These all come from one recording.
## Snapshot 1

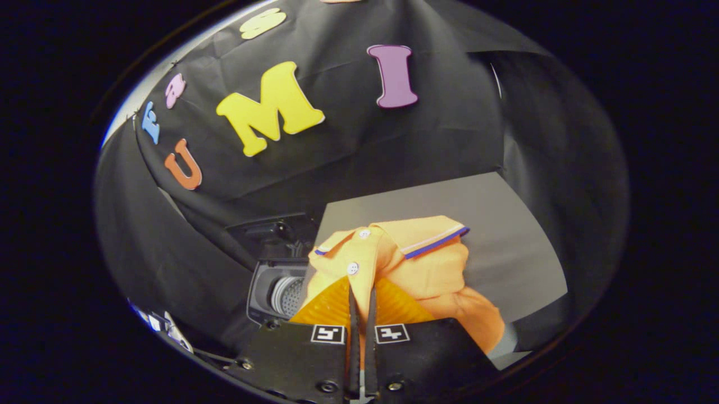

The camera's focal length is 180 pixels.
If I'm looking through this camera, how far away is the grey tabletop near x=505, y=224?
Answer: Roughly 21.2 cm
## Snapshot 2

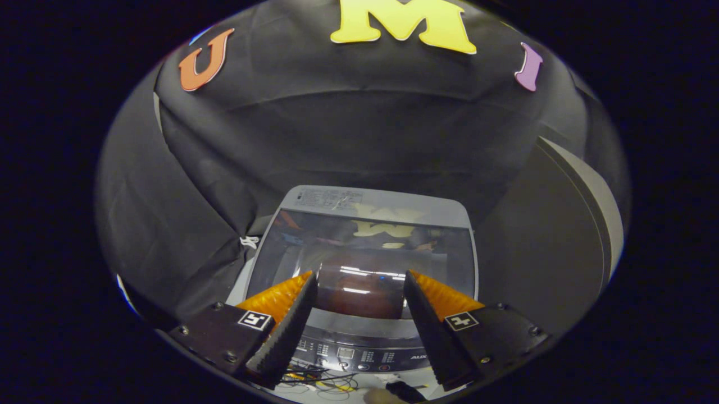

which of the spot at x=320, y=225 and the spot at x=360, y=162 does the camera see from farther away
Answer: The spot at x=360, y=162
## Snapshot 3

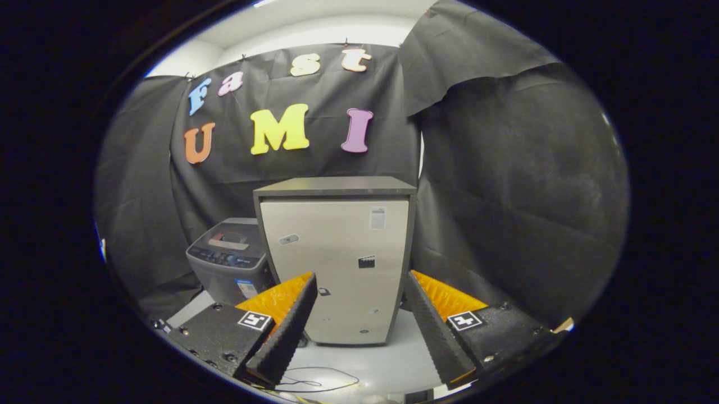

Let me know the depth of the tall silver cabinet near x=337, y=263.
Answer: Roughly 44.7 cm
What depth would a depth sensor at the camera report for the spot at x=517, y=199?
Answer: Roughly 37.0 cm
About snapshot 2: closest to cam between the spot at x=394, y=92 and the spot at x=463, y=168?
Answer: The spot at x=394, y=92
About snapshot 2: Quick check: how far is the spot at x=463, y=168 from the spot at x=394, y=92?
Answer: Roughly 41.2 cm
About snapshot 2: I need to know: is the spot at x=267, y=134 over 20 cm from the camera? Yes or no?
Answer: Yes
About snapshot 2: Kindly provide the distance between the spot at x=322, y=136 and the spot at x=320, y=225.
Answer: Roughly 35.8 cm
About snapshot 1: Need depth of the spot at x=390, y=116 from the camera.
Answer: Roughly 54.1 cm
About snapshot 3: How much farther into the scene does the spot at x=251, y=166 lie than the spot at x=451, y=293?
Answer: Roughly 80.1 cm
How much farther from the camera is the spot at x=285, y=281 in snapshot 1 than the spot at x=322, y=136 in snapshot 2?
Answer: 10.3 cm
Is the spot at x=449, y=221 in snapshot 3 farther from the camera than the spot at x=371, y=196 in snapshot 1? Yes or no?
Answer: Yes
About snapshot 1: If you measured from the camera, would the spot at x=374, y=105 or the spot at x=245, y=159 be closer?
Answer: The spot at x=374, y=105
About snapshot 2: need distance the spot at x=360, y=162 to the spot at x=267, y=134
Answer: Roughly 34.8 cm
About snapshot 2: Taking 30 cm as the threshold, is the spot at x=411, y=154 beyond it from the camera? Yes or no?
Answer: Yes
